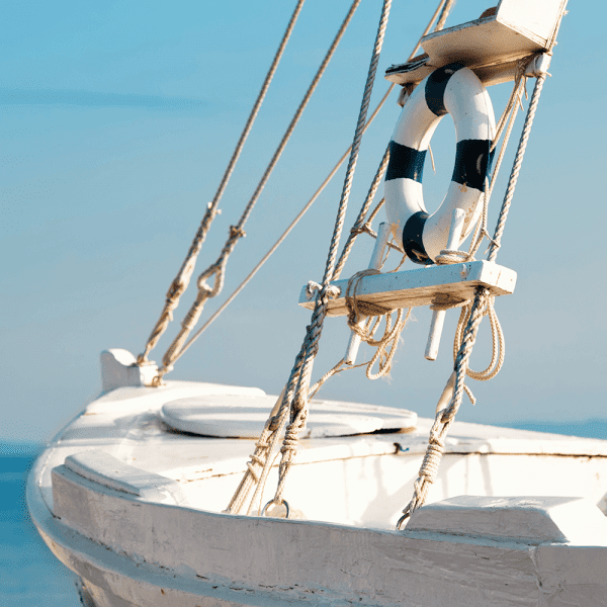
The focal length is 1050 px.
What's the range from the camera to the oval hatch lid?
4.37 m
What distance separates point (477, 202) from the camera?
3.18 m
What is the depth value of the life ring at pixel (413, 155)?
3.43 m
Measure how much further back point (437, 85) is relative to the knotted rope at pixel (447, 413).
0.46 m
